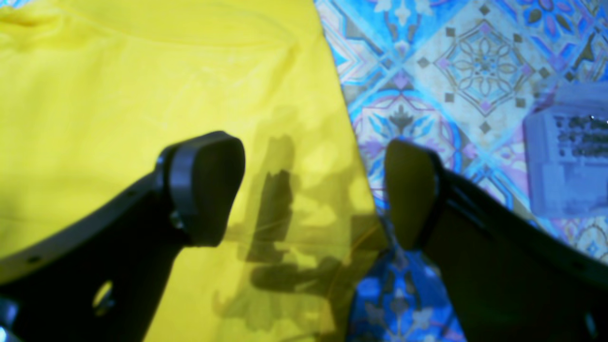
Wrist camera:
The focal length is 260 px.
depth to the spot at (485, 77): 20.0 centimetres
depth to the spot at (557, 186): 18.0 centimetres
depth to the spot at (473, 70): 20.0 centimetres
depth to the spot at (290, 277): 17.4 centimetres
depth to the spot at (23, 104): 18.7 centimetres
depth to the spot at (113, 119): 18.8 centimetres
